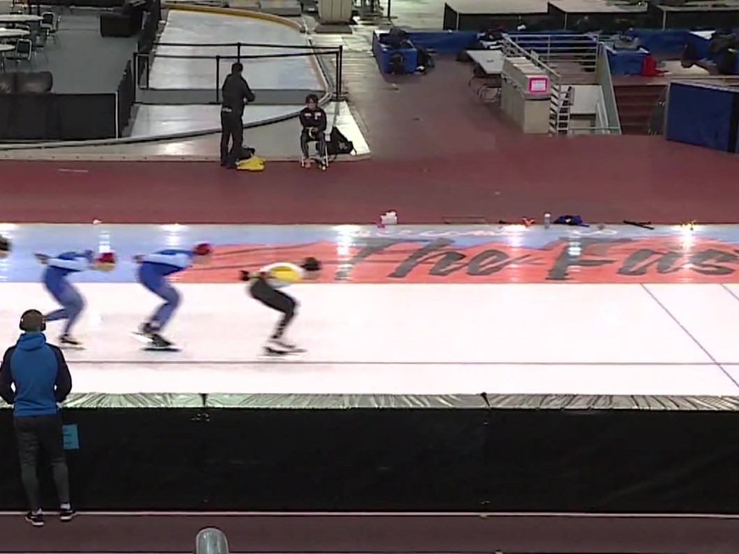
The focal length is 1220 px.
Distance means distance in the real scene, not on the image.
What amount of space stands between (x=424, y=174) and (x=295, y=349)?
7553 millimetres

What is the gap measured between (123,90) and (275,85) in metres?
5.22

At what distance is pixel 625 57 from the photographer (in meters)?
24.6

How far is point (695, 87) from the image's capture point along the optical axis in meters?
19.3

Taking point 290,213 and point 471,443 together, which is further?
point 290,213

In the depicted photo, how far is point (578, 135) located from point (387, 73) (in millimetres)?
6719

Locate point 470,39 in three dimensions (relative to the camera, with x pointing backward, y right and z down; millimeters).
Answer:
(-28956, 2371, -5596)

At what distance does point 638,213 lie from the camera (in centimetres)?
1521

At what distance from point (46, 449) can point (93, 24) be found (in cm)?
2556

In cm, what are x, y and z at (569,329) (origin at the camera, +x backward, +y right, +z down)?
(-1067, 172, 45)

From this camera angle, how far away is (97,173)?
16.3 meters

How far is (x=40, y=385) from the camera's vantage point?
22.6 ft

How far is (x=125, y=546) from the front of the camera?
7046 millimetres

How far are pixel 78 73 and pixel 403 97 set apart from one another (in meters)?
6.18

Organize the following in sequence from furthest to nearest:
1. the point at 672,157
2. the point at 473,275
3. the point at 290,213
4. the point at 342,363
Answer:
the point at 672,157 > the point at 290,213 > the point at 473,275 > the point at 342,363

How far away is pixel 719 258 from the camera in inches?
512

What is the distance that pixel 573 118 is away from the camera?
22125 mm

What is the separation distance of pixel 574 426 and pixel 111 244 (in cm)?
677

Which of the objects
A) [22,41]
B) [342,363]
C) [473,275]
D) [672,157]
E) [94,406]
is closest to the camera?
[94,406]

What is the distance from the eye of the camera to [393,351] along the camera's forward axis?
9.98 metres

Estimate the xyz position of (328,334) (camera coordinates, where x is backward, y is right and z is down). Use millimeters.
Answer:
(-10294, -343, 484)

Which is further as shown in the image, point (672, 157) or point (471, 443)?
point (672, 157)

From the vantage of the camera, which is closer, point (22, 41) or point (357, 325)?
point (357, 325)
